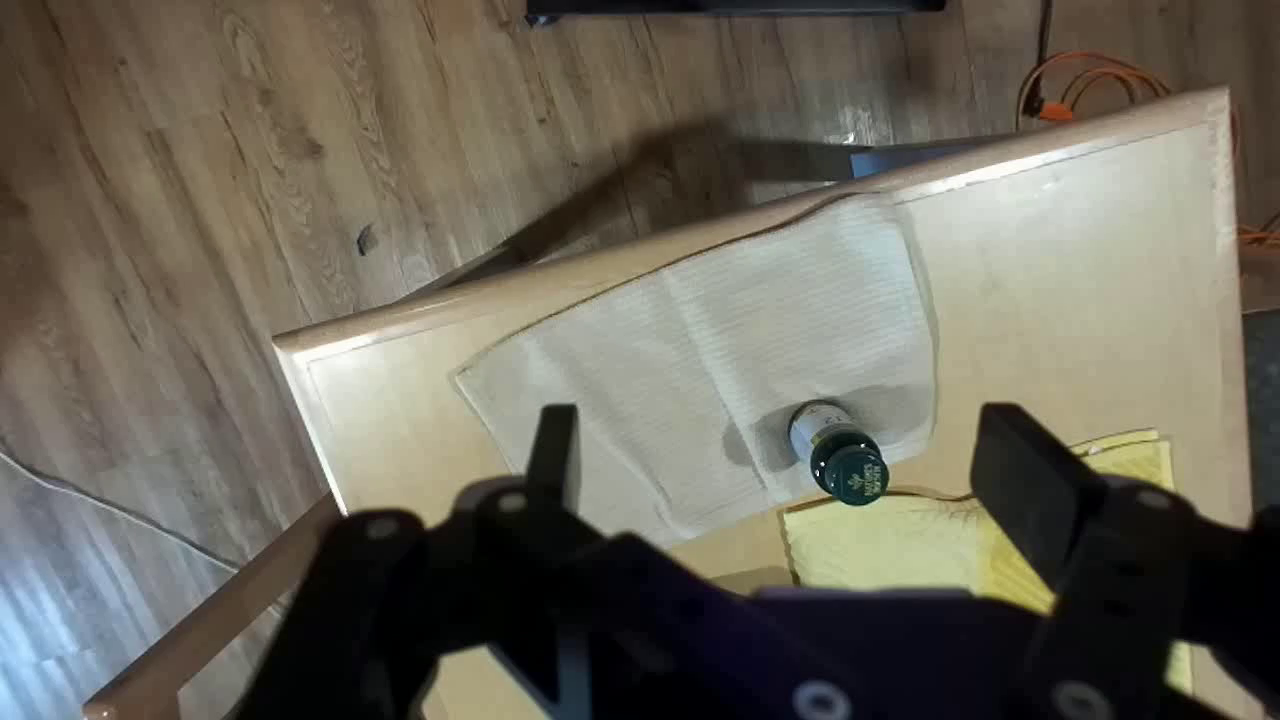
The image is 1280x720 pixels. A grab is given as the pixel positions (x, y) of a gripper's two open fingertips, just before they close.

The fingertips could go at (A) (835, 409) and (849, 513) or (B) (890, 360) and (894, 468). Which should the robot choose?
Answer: A

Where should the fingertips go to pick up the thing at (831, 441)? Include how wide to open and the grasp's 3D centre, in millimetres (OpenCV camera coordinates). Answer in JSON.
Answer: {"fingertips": [[804, 490], [883, 431]], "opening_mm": 69, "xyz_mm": [141, 69, 517]}

